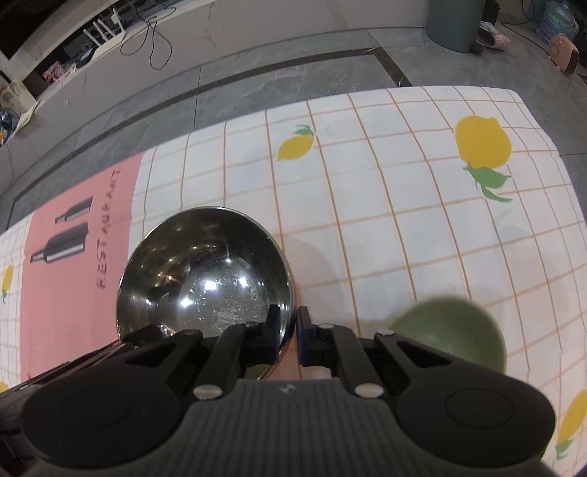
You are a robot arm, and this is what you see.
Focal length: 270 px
Seen from the camera, pixel column 161, row 174 lies further off than the green bowl @ column 451, row 330 by about 132mm.
From pixel column 98, row 222 to pixel column 161, row 174 it is 110mm.
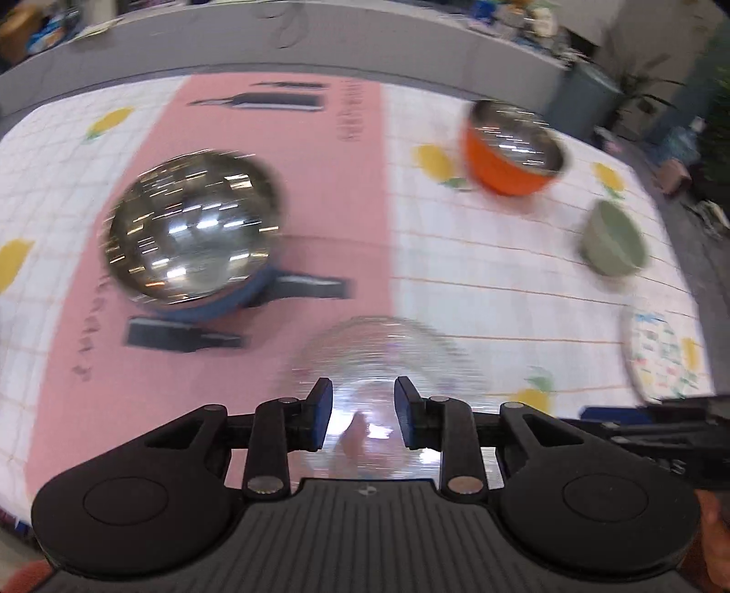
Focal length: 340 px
Seen from the camera, the pink mat @ column 331, row 198 lies further off than the blue steel bowl @ column 191, row 237 by about 90mm.
From the grey counter @ column 365, row 41 to the blue steel bowl @ column 191, row 237 it is 1398mm.
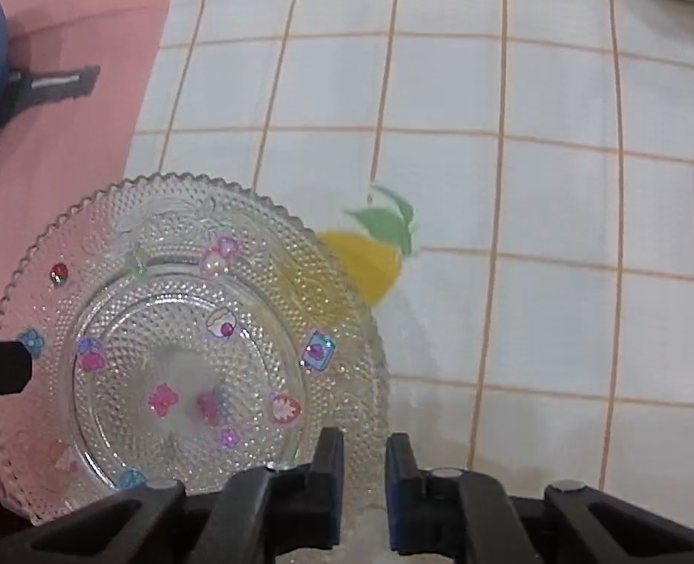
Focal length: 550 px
From pixel column 400, row 284 to the checked tablecloth @ column 522, row 109 it is 90mm.
